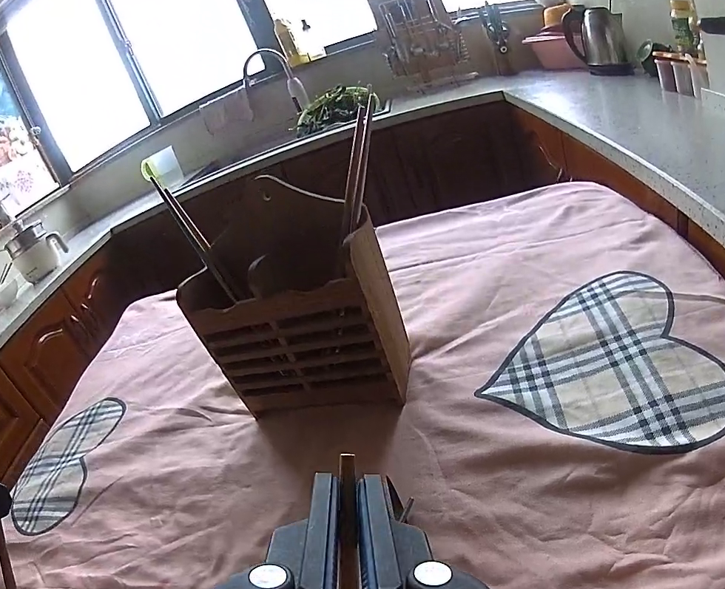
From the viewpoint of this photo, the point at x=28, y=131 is 1.896 meters away.
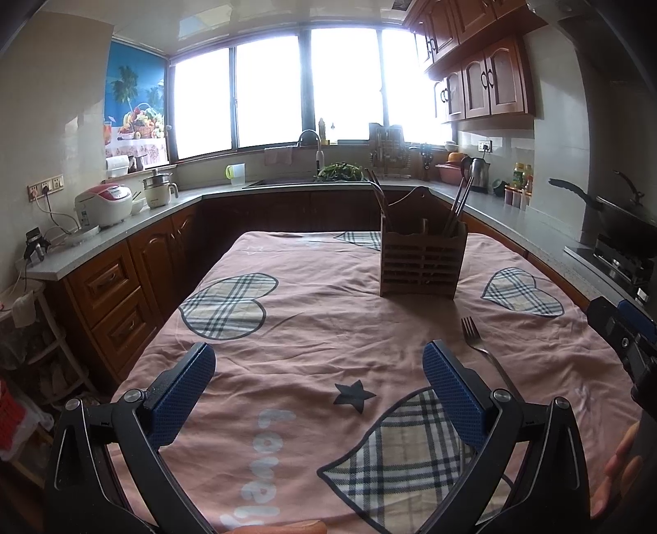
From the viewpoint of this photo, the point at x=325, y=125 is 1.752 meters away.
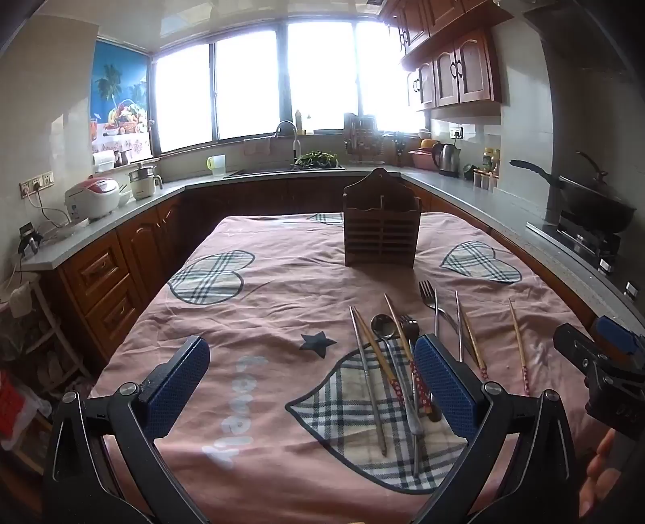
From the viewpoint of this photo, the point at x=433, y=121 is 1.798 meters away.
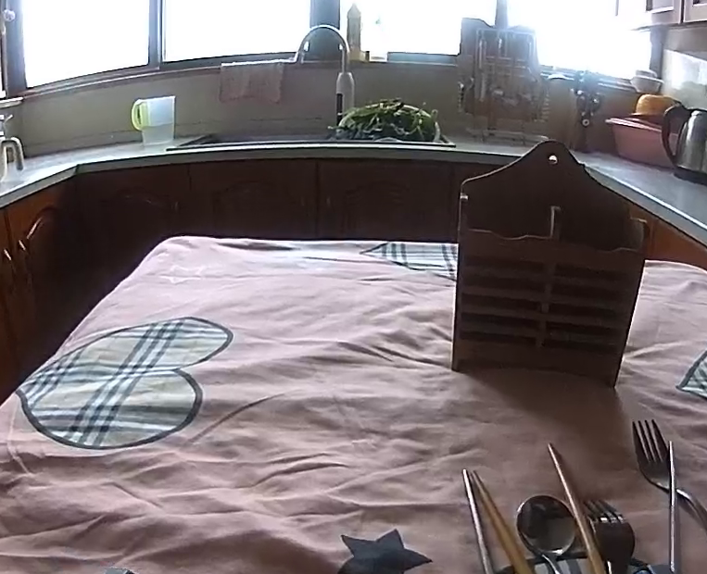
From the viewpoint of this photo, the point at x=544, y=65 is 1.827 meters away.
